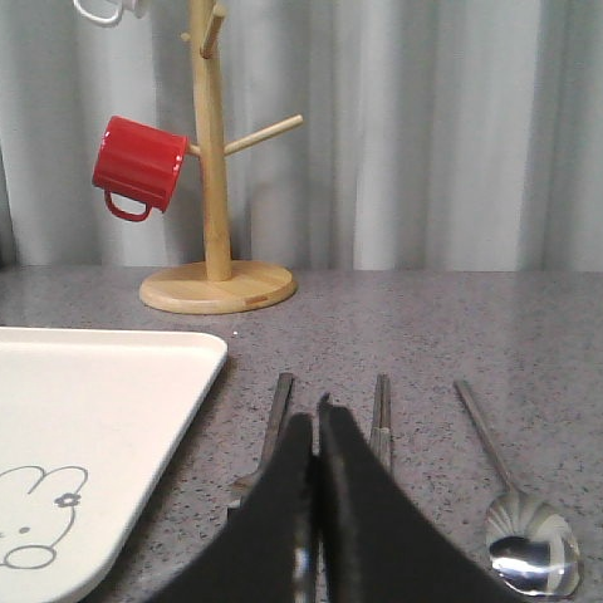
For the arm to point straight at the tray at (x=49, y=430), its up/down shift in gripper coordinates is 5.1 inches down.
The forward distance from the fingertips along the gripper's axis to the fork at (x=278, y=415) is 8.6 inches.
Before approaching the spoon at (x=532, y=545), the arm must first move 3.4 inches right and 4.6 inches down.
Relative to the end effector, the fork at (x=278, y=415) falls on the left.
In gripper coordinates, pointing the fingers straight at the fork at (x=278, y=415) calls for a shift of 0.9 inches left and 5.0 inches down.
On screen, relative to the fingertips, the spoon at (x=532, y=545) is lower.
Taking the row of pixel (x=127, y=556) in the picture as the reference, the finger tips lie above it.
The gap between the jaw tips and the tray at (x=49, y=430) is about 11.1 inches.
